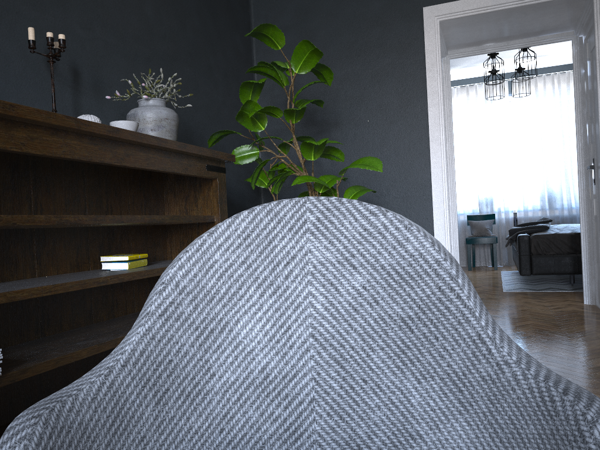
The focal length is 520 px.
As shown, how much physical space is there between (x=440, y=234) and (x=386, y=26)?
1.58m

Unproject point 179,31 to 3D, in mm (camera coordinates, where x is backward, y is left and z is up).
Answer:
(-3214, 748, 1246)

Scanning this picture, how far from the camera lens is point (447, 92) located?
4.58 m

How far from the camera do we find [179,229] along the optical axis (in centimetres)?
288

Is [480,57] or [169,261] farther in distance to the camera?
[480,57]

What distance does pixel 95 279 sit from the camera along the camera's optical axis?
6.27ft

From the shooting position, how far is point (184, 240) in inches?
113

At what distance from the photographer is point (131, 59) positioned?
9.10 feet

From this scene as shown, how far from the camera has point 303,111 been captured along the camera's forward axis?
2.92 m

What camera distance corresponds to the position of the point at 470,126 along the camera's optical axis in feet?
26.0

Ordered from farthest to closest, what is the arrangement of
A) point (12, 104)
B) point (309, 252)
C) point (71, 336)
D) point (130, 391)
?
point (71, 336) → point (12, 104) → point (309, 252) → point (130, 391)

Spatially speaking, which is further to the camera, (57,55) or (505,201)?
(505,201)

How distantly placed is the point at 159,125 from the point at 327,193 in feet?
3.59

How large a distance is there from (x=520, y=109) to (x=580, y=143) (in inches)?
147

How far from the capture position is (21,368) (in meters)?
1.61

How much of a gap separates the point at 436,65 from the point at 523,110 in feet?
15.4

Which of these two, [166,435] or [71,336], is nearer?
[166,435]

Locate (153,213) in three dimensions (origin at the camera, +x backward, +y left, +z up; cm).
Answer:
(-282, 79, 11)

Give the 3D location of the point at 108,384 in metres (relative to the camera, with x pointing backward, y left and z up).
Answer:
(-0.66, 0.24, -0.19)

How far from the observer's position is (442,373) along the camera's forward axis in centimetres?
71

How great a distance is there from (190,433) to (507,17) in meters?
4.02

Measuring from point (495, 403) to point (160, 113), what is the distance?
6.95 ft

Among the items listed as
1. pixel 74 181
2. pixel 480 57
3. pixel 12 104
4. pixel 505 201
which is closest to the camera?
pixel 12 104
